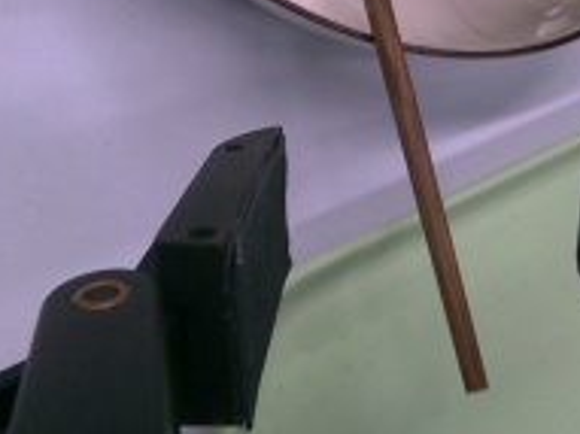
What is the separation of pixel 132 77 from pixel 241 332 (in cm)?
10.0

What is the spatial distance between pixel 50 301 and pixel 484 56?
118mm

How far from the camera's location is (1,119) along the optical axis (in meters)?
0.152

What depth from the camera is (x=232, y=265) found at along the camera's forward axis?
0.245ft

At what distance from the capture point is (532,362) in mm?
162

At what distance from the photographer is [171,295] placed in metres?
0.076

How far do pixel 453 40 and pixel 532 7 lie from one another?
0.099ft

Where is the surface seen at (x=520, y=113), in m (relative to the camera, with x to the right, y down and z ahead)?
(0.068, -0.030, 0.185)

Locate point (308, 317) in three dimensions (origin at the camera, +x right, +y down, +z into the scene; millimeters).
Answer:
(5, 23, 152)

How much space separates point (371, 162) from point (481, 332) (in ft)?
0.167

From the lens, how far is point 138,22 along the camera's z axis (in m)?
0.164

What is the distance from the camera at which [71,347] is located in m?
0.066

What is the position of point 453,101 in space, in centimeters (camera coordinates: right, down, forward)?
(4.7, -3.3, 18.0)

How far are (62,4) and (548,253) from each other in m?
0.138

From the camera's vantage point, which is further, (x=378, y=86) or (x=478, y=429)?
(x=378, y=86)

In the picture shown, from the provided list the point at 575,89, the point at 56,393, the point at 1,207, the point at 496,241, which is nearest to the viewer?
the point at 56,393

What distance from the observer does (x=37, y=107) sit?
15.4 centimetres

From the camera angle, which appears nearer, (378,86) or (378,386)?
(378,386)

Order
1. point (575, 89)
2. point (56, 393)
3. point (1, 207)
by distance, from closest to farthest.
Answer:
point (56, 393), point (1, 207), point (575, 89)

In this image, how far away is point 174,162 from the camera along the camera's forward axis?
158 millimetres

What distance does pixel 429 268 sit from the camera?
0.528ft

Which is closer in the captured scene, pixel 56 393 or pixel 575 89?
pixel 56 393

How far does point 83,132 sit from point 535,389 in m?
0.124
